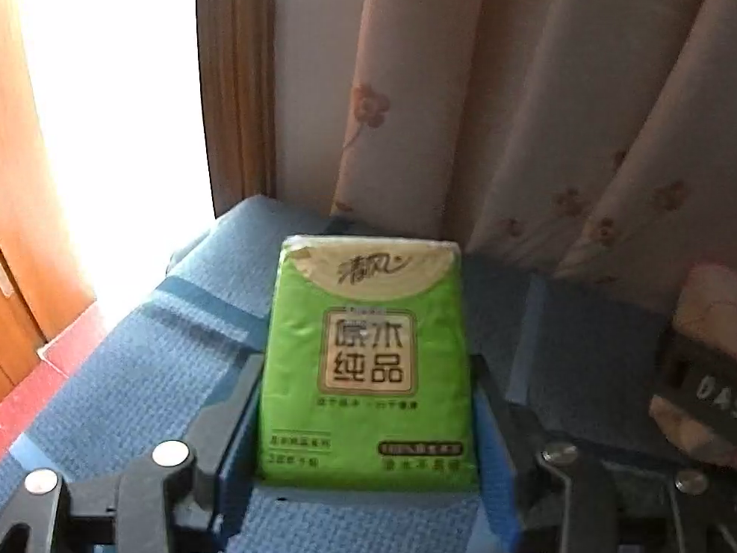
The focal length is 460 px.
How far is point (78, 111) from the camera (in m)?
0.74
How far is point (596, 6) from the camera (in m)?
0.13
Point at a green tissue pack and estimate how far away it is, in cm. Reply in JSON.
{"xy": [364, 400], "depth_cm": 9.8}
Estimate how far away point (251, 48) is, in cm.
25.1
